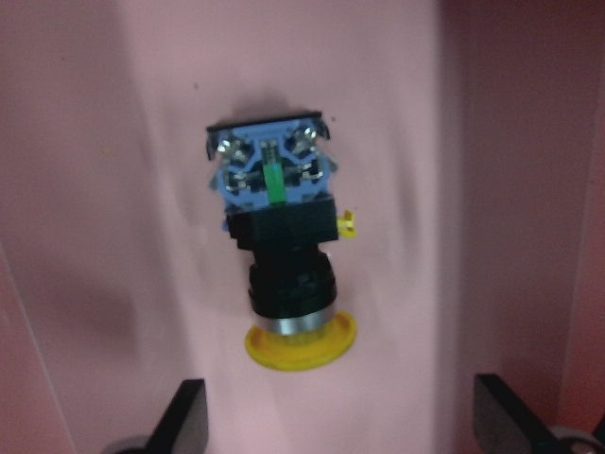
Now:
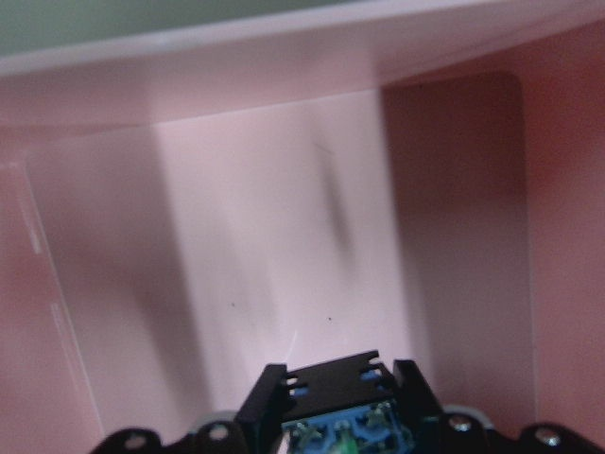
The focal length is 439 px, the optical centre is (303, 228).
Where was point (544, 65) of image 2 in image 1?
out of view
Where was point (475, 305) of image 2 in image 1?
[530, 116]
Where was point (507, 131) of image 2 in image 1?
out of view
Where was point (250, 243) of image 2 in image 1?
out of view
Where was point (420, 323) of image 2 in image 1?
[455, 138]
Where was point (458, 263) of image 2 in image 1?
[517, 51]
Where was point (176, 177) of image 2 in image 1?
out of view
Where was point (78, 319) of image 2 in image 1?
out of view
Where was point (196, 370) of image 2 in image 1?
[143, 186]
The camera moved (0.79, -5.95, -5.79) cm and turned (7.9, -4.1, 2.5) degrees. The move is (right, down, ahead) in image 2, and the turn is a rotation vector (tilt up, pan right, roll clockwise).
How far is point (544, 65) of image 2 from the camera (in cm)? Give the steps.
In image 1: out of view, so can't triangulate
Estimated depth: about 17.2 cm
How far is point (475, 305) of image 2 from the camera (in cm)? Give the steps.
In image 1: (530, 116)
Lens distortion: small
Corrected for the turn = (530, 116) rotated by (-7.9, 4.1, -2.5) degrees = (561, 165)
Parallax in y = 165 - 305 = -140 px
Pixels from centre = 165 - 228 = -63 px
Depth = (focal length * move down - pixels from centre * move ahead) / parallax = (439 * (-5.95) - (-63) * (-5.79)) / (-140) = (-2612.05 - 364.77) / (-140) = -2976.82 / (-140) = 21.3 cm
